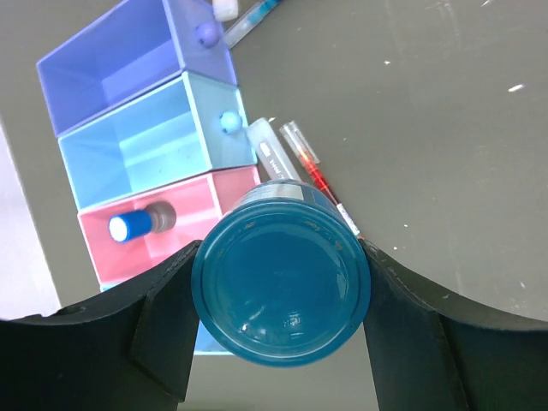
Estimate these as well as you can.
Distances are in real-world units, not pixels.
The point at [217, 197] from the point at [24, 85], distance? Answer in a sentence. Going straight from the point at [217, 197] to the point at [24, 85] covers 369 mm.
From where this photo was taken, how far away is the point at [397, 279]? Answer in a sentence. The range from the camera to the point at [397, 279] is 97 mm.
Given the point at [24, 85] and the point at [98, 14], return the one farther from the camera. Answer in a sentence. For the point at [24, 85] versus the point at [98, 14], the deeper object is the point at [24, 85].
For this image, determine the depth of the point at [310, 68]. Answer in a sentence. The point at [310, 68] lies at roughly 283 mm from the camera.
From the point at [397, 279], how far is the point at [241, 76]? Answer in a sentence. The segment joining the point at [397, 279] and the point at [241, 76] has a length of 264 mm.
